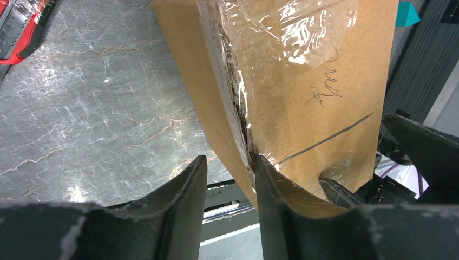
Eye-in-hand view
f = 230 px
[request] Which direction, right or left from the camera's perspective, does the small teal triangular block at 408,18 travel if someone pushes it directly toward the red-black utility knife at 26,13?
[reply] Left.
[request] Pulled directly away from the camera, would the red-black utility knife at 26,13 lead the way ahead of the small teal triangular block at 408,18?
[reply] No.
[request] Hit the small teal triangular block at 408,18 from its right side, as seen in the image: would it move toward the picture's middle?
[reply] Yes.
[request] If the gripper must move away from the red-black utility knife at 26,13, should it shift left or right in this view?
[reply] Right.
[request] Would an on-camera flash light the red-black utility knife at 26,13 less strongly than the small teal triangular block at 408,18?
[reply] No.
